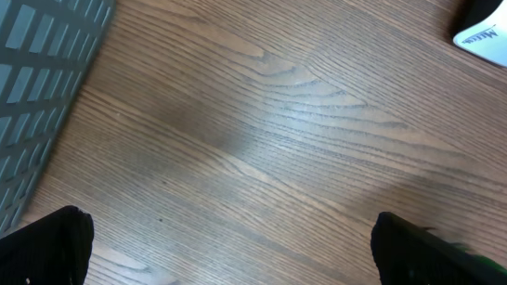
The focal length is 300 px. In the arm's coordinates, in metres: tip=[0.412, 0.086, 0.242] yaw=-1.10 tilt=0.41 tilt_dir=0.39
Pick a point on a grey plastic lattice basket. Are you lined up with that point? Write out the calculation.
Grey plastic lattice basket: at (21, 2)
Going straight down, the gripper lands at: (219, 137)
Gap right in the image ≈ -0.112 m
Gap up in the image ≈ 0.094 m
Image right, in the arm's axes = (cos(yaw), sin(yaw)) = (cos(-1.10), sin(-1.10)) = (0.454, -0.891)
Image up, in the arm's axes = (-sin(yaw), cos(yaw)) = (0.891, 0.454)
Move = gap right × image right + gap up × image up = -0.112 × (0.454, -0.891) + 0.094 × (0.891, 0.454) = (0.033, 0.142) m
Target = tip + move = (0.412, 0.086) + (0.033, 0.142) = (0.445, 0.228) m
Distance to move = √(0.033² + 0.142²) = 0.146 m
Lined up (within 0.02 m)? 0.146 ≥ 0.02, so no
